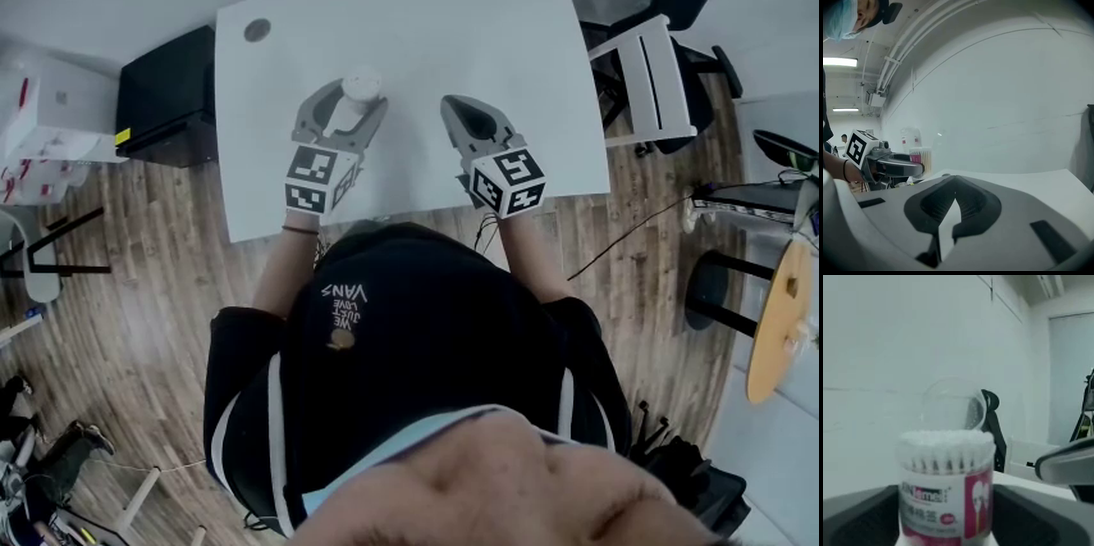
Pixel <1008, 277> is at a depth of one hundred eighty-three centimetres.
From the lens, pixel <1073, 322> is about two hundred eighteen centimetres away.
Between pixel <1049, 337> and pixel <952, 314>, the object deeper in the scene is pixel <1049, 337>.
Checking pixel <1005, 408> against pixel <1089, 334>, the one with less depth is pixel <1005, 408>.
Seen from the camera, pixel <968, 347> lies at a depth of one hundred twenty centimetres.
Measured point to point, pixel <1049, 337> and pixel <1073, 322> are forty-four centimetres apart.
